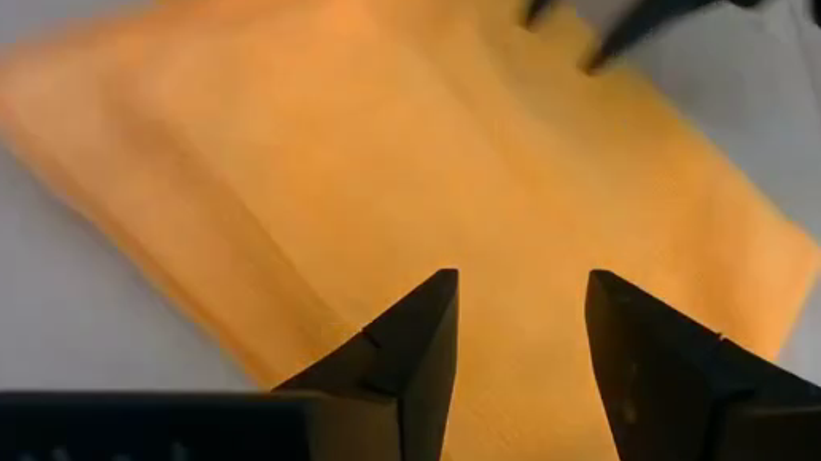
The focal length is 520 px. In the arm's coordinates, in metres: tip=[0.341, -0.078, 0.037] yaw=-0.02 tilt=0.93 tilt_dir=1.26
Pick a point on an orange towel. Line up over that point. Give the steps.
Orange towel: at (363, 154)
Going straight down, the gripper lands at: (466, 344)
Gap right in the image ≈ -0.035 m
Gap up in the image ≈ 0.049 m
Image right, in the arm's axes = (cos(yaw), sin(yaw)) = (cos(-0.02), sin(-0.02)) = (1.000, -0.020)
Image up, in the arm's axes = (-sin(yaw), cos(yaw)) = (0.020, 1.000)
Move = gap right × image right + gap up × image up = -0.035 × (1.000, -0.020) + 0.049 × (0.020, 1.000) = (-0.034, 0.050) m
New position = tip + move = (0.341, -0.078) + (-0.034, 0.050) = (0.307, -0.028) m
Length of the move = √((-0.034)² + 0.050²) = 0.060 m
Lined up already (within 0.02 m)? 0.060 ≥ 0.02, so no
